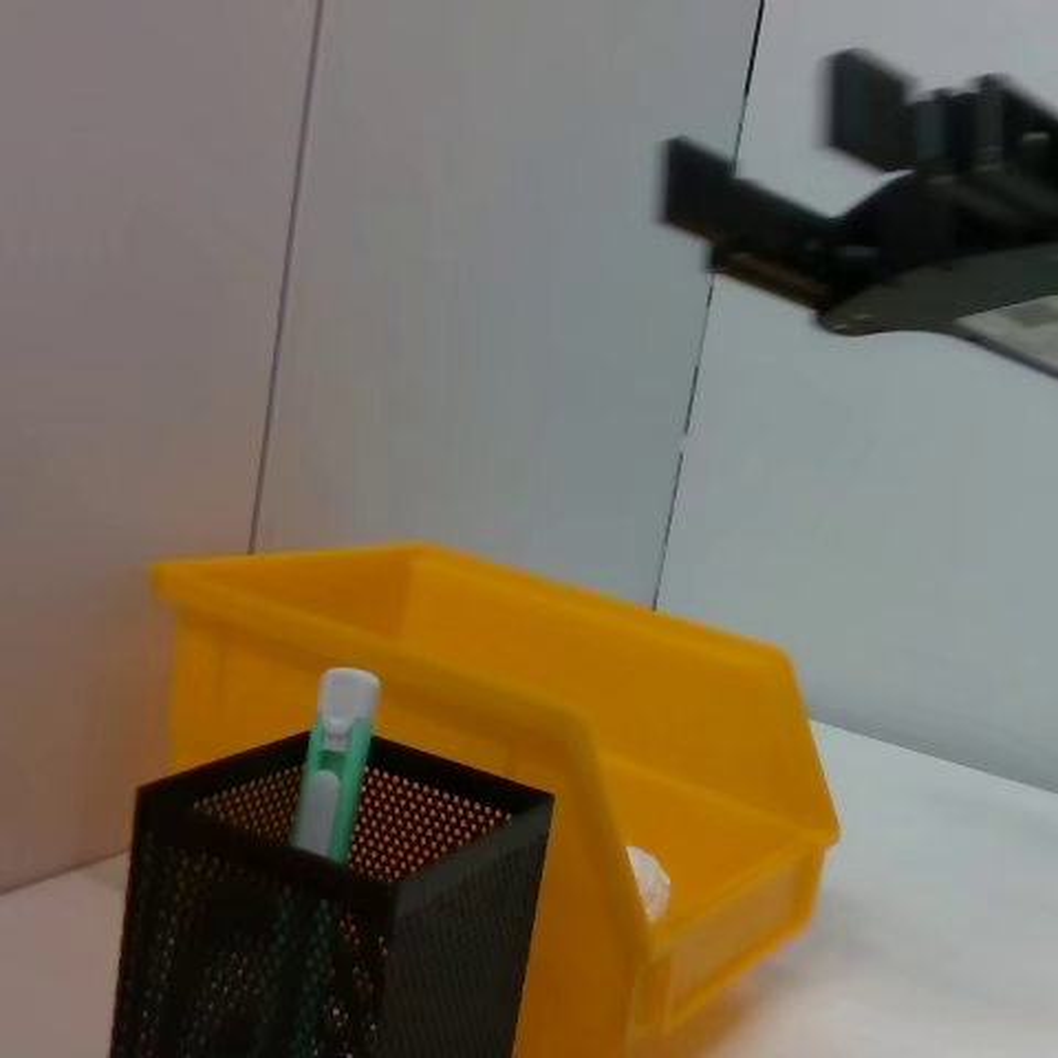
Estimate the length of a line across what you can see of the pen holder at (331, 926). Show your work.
Actual size ~ 9.5 cm
Edge pixels: (129, 894), (536, 907)
Size in the image = sqrt((536 - 129)**2 + (907 - 894)**2) = 407 px
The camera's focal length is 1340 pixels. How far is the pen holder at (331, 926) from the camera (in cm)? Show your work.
Distance = focal length * actual size / size in the image = 1340 * 9.5 / 407 = 31.3 cm
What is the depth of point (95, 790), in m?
0.491
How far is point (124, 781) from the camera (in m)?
0.502
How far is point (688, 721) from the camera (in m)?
0.510
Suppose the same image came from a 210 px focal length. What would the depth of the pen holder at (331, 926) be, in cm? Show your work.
Distance = focal length * actual size / size in the image = 210 * 9.5 / 407 = 4.9 cm
